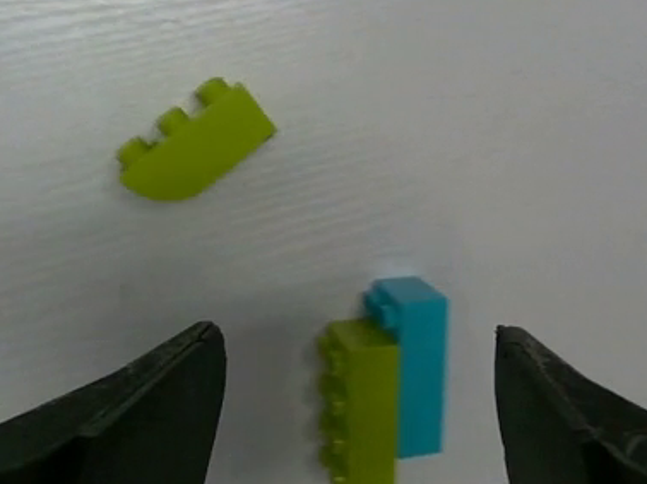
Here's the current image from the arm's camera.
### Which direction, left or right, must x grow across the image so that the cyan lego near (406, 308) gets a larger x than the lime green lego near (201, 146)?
Right.

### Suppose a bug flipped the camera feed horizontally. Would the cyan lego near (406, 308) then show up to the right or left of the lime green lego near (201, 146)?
Left.

